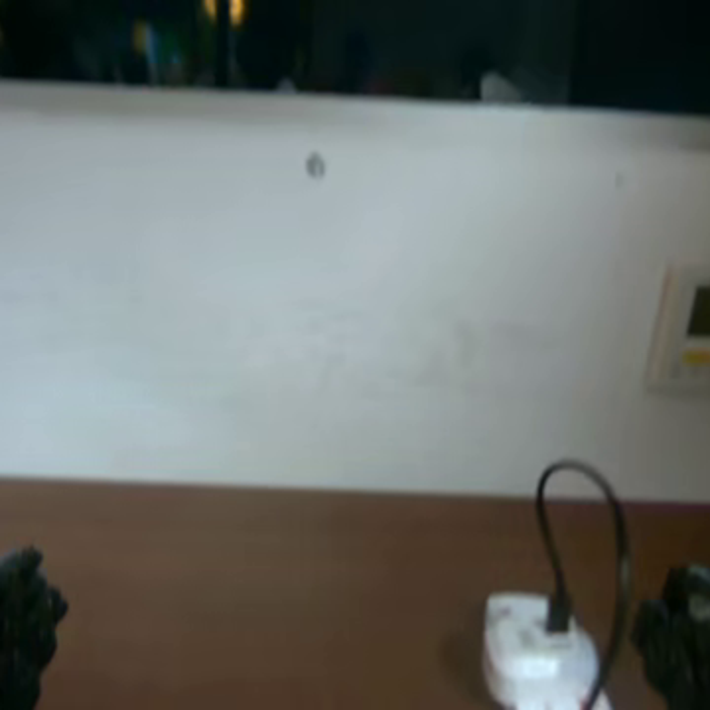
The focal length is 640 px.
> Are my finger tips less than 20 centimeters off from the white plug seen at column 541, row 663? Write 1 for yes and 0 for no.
0
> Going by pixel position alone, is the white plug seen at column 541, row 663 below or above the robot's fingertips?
below
